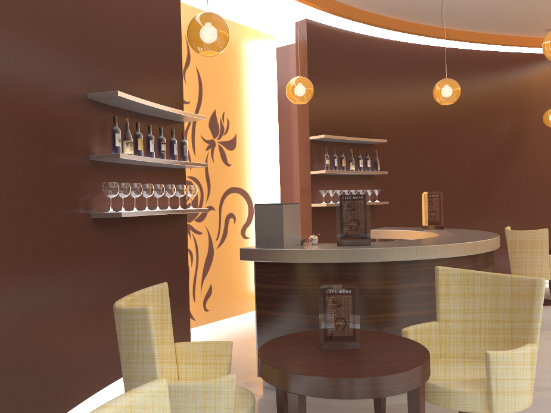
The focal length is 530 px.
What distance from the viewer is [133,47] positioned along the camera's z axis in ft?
14.5

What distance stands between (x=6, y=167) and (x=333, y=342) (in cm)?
202

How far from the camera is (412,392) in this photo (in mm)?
2457

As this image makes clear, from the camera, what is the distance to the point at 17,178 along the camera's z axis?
9.85 feet

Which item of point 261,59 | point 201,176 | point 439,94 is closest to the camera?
point 439,94

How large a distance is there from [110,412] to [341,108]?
6.44 metres

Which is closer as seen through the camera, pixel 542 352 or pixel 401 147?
pixel 542 352

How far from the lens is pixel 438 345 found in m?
3.28

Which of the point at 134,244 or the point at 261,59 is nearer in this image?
the point at 134,244

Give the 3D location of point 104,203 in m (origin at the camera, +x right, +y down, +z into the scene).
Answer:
(-1.30, -0.02, 3.98)

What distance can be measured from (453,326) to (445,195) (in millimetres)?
5344

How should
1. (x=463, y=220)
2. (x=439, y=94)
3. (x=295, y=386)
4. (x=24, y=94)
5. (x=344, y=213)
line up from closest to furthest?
(x=295, y=386)
(x=24, y=94)
(x=344, y=213)
(x=439, y=94)
(x=463, y=220)

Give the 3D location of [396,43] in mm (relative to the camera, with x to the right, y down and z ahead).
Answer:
(1797, -2432, 7894)

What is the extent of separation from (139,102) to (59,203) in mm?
1047

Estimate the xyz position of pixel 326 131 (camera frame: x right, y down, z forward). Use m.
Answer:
(0.68, -1.00, 7.05)

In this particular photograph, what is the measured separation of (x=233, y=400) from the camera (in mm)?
2371

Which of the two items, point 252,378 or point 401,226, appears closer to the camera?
point 252,378

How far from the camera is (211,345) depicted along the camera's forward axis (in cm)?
296

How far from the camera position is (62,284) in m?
3.45

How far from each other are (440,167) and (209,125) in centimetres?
386

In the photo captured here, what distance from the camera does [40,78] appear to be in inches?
128

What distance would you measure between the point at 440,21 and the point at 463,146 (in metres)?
1.98

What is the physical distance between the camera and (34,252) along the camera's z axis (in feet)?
10.3
